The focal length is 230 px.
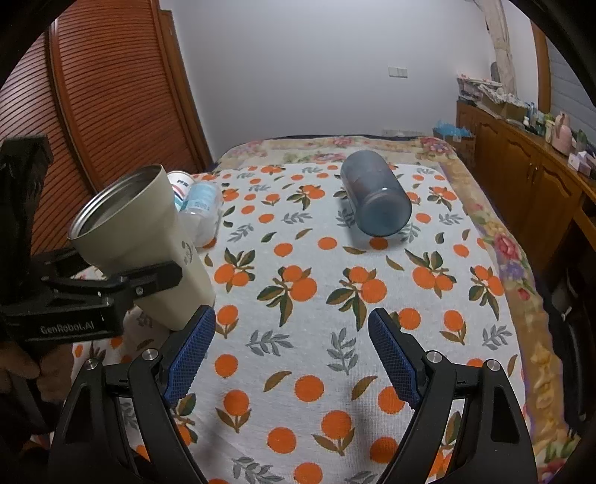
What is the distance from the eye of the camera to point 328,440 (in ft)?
0.37

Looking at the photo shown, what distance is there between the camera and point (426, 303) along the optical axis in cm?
17.4

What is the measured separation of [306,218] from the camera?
0.940 feet

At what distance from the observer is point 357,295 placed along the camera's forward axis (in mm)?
196

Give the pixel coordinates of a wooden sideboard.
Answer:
(529, 168)

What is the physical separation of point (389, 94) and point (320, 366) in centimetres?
217.4

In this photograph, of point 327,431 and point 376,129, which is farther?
point 376,129

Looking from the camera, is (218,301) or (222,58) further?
(222,58)

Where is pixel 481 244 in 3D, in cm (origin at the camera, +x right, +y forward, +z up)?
(22.6, 20.4, 0.3)

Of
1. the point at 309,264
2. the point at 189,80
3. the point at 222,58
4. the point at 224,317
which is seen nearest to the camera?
the point at 224,317

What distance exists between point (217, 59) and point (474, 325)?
2.47 meters

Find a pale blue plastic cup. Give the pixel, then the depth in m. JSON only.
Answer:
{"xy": [203, 209], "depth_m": 0.257}

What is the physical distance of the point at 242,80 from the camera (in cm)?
169.4

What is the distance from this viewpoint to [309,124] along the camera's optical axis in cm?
193.5

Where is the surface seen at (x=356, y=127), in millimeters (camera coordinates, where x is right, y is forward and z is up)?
(598, 1865, 1110)

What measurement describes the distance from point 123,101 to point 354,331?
47.16 inches

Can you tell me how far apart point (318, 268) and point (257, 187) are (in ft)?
0.67

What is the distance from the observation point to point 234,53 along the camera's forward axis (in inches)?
58.63

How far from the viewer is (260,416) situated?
0.429 ft

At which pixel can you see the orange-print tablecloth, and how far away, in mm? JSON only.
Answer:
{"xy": [335, 298], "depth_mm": 197}

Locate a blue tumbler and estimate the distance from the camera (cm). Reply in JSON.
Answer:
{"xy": [376, 201], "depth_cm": 20.8}
